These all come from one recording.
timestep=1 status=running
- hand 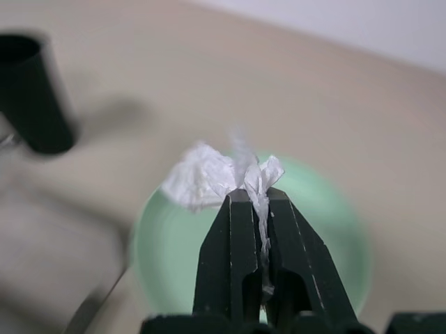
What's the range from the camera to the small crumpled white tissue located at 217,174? 115 mm
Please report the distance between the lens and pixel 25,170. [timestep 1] 292 mm
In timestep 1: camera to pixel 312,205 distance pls 276 mm
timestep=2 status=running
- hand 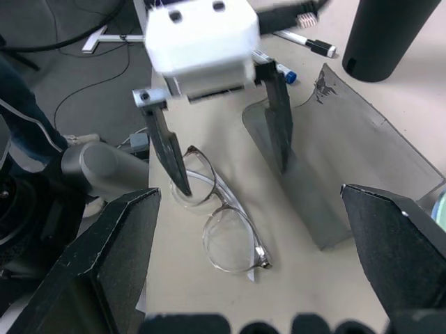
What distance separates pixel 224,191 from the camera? 243 mm
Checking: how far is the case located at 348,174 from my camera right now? 249 mm
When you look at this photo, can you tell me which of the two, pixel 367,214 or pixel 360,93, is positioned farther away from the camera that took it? pixel 360,93
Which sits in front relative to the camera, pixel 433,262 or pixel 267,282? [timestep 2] pixel 433,262
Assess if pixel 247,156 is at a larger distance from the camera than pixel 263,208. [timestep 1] yep
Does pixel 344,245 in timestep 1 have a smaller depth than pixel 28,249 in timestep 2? yep
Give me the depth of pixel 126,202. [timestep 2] 80 mm
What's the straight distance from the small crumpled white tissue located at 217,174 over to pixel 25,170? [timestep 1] 272 mm
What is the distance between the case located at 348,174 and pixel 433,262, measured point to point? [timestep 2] 202 mm
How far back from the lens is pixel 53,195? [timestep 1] 273 mm
